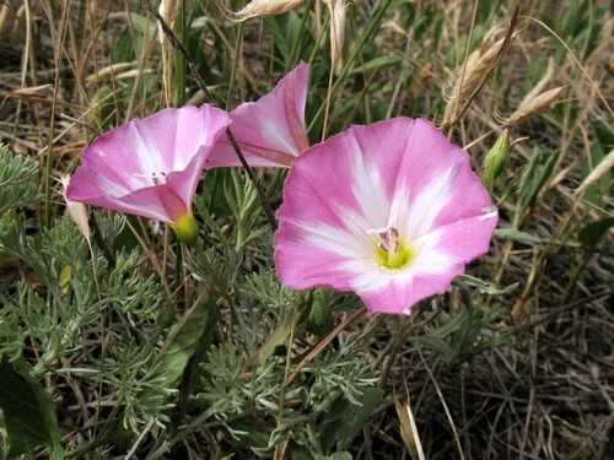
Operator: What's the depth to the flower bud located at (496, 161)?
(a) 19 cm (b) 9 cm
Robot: a
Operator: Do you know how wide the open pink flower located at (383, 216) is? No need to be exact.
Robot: 3 cm
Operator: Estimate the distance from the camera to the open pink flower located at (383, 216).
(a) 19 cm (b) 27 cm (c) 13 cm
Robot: a
